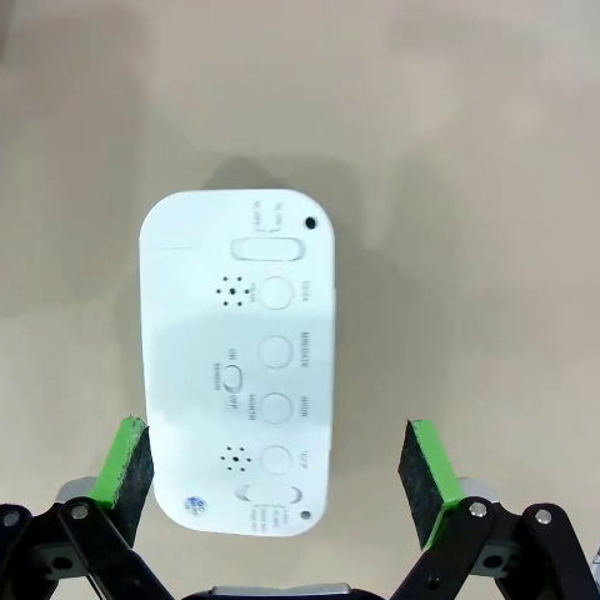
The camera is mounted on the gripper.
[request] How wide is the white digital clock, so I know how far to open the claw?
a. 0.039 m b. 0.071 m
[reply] b. 0.071 m
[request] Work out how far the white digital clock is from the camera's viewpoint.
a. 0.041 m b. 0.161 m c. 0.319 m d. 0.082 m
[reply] b. 0.161 m
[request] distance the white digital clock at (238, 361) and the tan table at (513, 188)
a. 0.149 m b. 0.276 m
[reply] a. 0.149 m
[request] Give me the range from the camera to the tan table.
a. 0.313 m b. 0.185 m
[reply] b. 0.185 m
